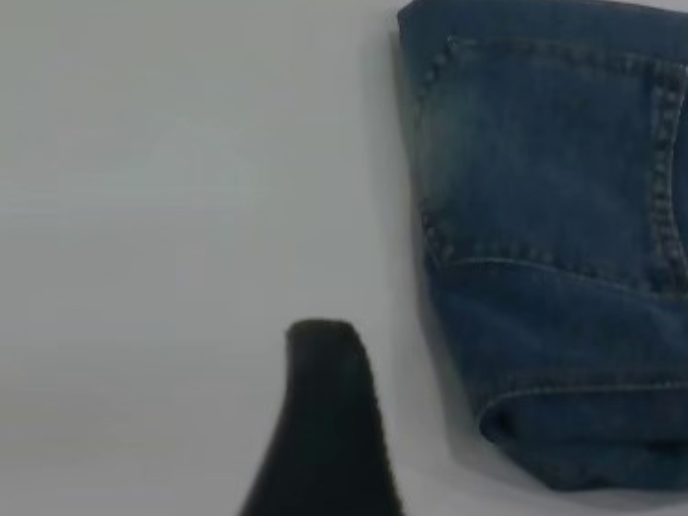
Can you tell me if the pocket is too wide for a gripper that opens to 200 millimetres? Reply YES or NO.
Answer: NO.
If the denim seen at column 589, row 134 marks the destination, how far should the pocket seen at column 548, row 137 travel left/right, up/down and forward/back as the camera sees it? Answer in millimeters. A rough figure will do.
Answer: Right: 19 millimetres, up: 2 millimetres, forward: 3 millimetres.
